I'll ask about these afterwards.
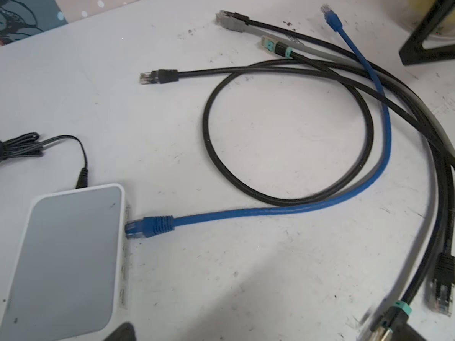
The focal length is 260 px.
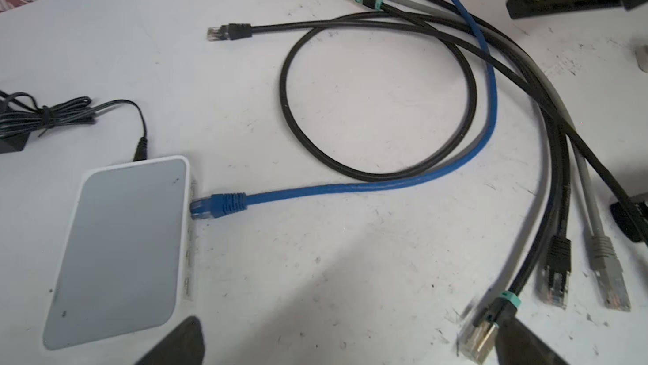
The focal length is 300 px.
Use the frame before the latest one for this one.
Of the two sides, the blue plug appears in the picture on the left.
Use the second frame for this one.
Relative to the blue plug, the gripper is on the right.
